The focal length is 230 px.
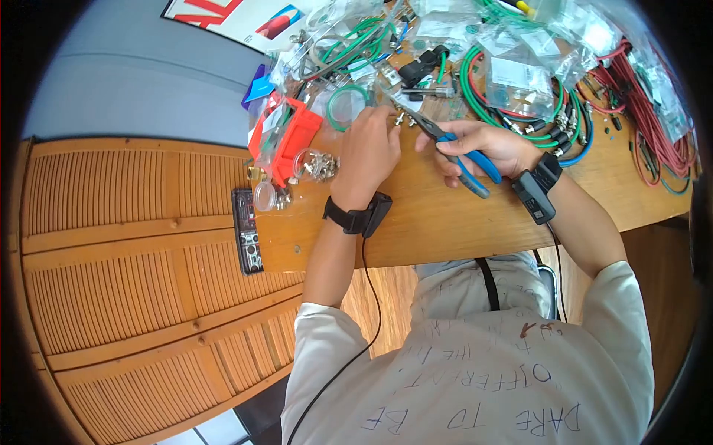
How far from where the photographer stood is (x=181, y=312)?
25.23 inches

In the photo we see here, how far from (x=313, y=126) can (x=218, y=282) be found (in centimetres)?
77.1

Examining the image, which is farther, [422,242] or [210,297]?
[210,297]

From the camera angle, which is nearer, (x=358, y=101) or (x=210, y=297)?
(x=358, y=101)

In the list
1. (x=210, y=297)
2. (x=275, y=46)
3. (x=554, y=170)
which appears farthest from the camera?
(x=210, y=297)

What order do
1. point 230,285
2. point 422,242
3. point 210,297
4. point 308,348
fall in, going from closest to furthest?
point 308,348 → point 422,242 → point 210,297 → point 230,285

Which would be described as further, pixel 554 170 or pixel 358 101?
pixel 358 101

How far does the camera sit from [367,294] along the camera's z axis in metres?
1.293

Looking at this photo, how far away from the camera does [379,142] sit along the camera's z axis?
0.278 meters

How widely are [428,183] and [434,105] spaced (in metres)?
0.136

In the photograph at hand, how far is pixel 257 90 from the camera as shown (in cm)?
53.3

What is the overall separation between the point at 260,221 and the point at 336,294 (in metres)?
0.332

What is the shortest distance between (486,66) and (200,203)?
1034 mm

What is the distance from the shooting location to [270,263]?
1.857 feet

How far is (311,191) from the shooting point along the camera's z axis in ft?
1.550

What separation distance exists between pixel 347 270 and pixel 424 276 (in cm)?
24.2

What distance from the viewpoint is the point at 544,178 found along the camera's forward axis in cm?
21.8

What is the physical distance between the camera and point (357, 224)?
0.308 meters

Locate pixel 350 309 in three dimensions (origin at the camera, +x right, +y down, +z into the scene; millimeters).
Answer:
(-66, 487, 1375)

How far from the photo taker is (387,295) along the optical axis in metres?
1.219

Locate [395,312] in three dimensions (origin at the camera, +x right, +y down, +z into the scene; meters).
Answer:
(0.193, 0.454, 1.223)

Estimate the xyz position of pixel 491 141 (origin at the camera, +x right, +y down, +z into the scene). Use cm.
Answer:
(15.1, -10.4, 21.9)

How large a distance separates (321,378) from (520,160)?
1.262 ft
